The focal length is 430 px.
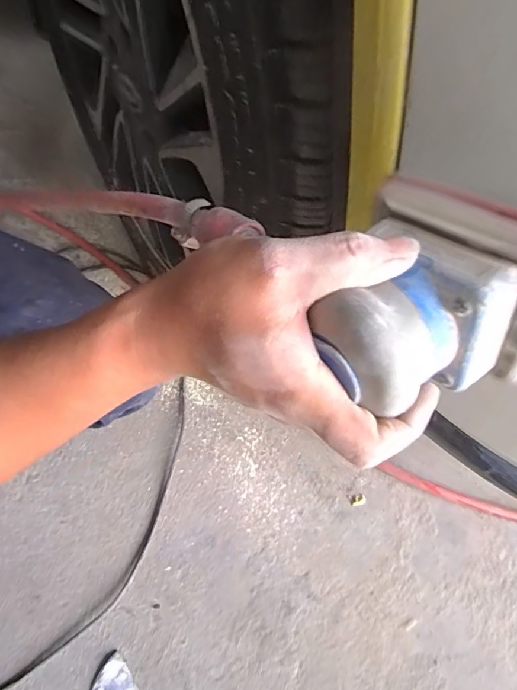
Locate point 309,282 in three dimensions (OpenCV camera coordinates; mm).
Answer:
(20, -23, 174)

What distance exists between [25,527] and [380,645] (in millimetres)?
526

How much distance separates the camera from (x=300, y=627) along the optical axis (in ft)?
1.740

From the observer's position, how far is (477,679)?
20.46 inches

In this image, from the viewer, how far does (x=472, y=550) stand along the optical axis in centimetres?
60.4

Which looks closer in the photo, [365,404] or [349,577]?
[365,404]

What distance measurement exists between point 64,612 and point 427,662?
49.0 cm

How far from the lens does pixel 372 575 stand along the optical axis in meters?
0.577

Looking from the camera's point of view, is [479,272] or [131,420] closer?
[479,272]

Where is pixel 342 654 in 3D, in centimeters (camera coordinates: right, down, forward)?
(11.2, 41.5, 52.0)

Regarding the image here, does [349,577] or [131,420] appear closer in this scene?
[349,577]

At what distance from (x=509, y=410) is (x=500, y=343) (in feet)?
0.280

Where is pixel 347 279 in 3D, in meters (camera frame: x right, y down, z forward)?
(0.034, -0.024, 0.175)

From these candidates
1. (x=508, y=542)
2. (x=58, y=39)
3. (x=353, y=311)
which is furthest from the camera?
(x=58, y=39)

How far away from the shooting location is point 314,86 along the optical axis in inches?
11.99

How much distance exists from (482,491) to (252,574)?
1.241 feet

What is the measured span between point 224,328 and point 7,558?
588 millimetres

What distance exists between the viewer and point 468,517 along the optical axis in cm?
62.7

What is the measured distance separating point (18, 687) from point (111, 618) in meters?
0.133

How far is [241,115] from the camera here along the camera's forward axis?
0.330 meters

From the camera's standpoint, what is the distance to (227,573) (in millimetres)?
563

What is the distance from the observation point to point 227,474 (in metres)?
0.636

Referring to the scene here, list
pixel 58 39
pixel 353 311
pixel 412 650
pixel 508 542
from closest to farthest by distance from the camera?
pixel 353 311, pixel 412 650, pixel 508 542, pixel 58 39
